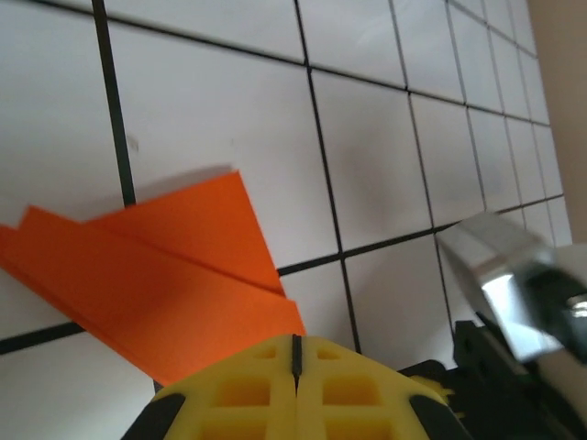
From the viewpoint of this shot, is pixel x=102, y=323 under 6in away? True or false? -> true
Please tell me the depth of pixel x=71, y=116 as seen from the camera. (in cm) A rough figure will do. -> 11cm
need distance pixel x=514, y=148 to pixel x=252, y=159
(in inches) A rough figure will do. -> 14in
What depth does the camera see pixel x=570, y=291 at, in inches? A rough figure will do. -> 4in
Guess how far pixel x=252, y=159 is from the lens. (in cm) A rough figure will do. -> 16cm
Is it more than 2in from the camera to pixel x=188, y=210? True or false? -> true
